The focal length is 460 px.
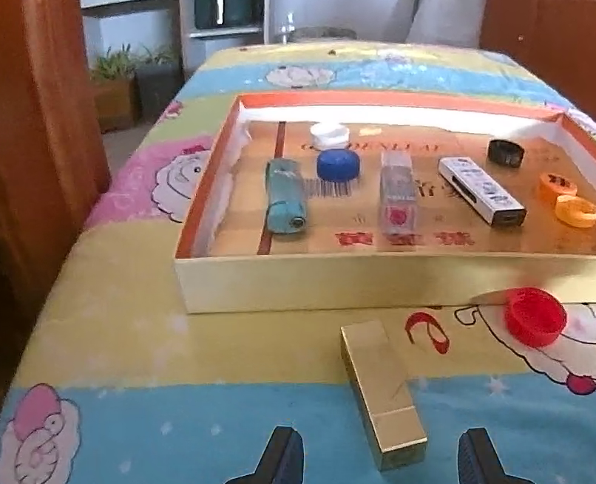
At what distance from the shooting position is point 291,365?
0.625 ft

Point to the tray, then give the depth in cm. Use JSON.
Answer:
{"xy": [437, 289], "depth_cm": 20.8}

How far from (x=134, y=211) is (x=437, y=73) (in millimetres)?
435

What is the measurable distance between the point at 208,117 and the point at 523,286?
0.337 metres

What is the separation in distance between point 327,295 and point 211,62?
54.7cm

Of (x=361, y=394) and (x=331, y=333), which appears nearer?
(x=361, y=394)

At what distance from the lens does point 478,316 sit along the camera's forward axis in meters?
0.208

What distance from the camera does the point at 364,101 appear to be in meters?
0.382

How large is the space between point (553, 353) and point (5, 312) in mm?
296

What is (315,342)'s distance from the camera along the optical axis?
7.88 inches

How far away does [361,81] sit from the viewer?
20.08 inches

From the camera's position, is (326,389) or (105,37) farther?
(105,37)

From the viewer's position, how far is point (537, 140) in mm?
376

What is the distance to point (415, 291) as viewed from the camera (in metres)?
0.209

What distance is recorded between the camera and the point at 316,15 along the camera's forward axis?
1992mm

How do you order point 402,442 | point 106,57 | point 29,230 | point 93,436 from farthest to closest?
1. point 106,57
2. point 29,230
3. point 93,436
4. point 402,442

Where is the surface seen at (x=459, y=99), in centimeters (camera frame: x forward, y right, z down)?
(37.6, 13.7, -13.2)

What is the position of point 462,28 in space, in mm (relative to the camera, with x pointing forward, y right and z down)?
(1400, 527, -771)
